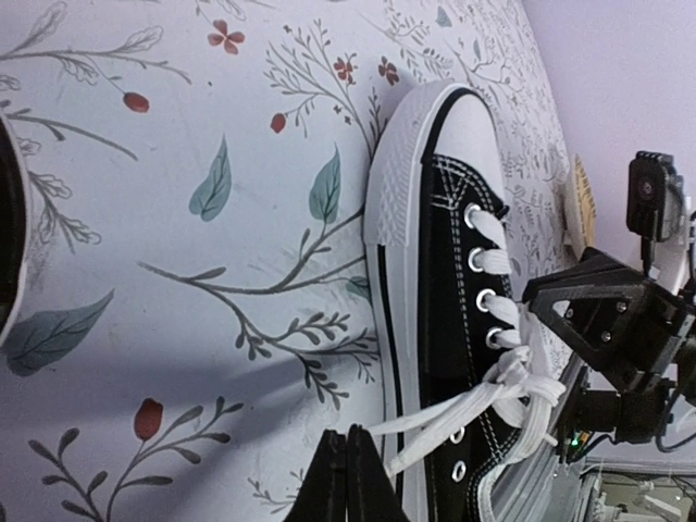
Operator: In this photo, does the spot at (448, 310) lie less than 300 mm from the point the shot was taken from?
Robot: Yes.
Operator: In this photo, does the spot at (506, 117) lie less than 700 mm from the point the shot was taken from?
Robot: Yes.
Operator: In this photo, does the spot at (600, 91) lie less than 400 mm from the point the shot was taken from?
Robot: No.
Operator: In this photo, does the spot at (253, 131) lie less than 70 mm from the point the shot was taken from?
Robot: No.
